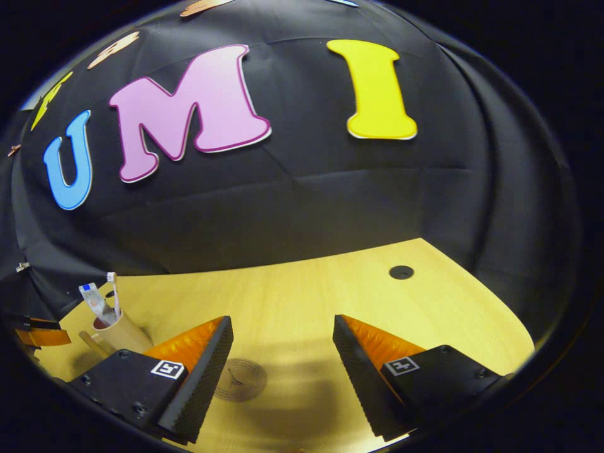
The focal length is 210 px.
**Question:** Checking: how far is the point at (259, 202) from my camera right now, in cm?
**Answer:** Close to 42.3 centimeters.

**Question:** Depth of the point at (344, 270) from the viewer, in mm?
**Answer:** That's 434 millimeters.

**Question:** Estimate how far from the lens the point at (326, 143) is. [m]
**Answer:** Somewhere near 0.375 meters.

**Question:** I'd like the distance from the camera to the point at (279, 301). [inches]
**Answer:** It's about 14.3 inches away.

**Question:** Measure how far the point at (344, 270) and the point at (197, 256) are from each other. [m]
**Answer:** Roughly 0.374 meters in a straight line.

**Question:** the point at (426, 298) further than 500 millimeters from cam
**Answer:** No

